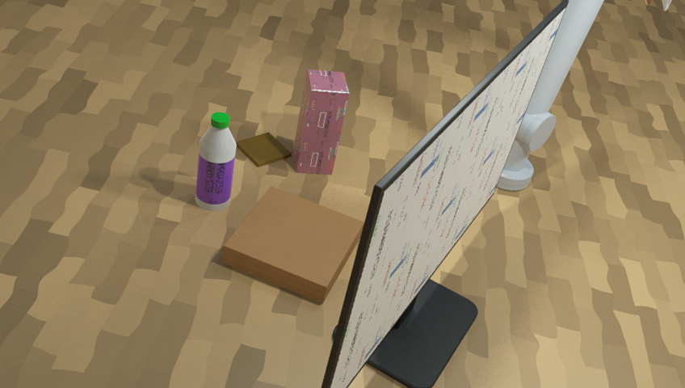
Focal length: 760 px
What is the depth value of the box seen at [293, 243]?
1.23 m.
Quick one: the bottle seen at [216, 165] nearer the lens than the tile seen at [263, 149]?
Yep.
How far does the camera sit from the monitor seen at [430, 227]?
0.97 m.
Of the two, pixel [237, 262] and pixel [45, 124], which one is farther back?
Pixel [45, 124].
